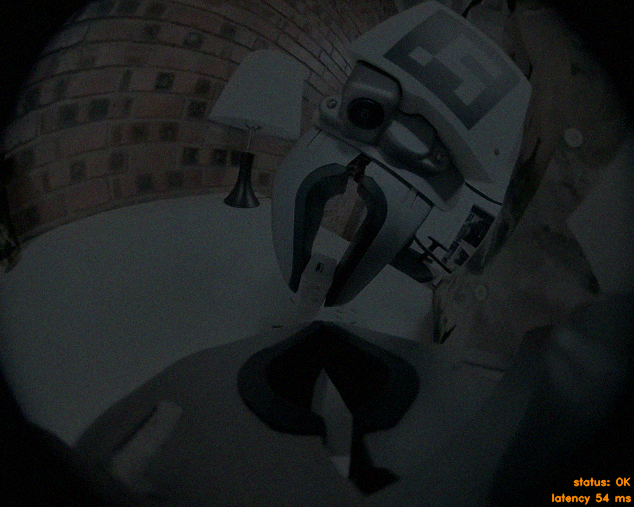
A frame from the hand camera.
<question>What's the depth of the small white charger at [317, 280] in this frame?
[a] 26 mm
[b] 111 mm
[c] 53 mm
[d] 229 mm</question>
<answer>b</answer>
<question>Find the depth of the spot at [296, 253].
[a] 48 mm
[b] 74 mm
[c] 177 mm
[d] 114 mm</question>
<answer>d</answer>
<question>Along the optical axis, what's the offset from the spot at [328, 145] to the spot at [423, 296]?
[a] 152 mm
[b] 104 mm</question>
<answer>a</answer>
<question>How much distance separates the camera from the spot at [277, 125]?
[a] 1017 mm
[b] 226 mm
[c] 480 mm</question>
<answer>b</answer>
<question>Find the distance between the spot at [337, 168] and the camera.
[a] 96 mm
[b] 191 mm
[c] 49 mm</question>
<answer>a</answer>
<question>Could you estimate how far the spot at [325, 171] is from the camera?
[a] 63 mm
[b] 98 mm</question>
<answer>b</answer>
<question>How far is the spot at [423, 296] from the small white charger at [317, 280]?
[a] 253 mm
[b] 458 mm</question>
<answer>a</answer>
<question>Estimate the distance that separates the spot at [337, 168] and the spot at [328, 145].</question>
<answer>20 mm</answer>
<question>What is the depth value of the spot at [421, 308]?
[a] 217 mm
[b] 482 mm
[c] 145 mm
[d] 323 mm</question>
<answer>a</answer>
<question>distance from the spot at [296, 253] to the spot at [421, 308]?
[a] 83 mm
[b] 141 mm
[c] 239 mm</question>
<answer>c</answer>
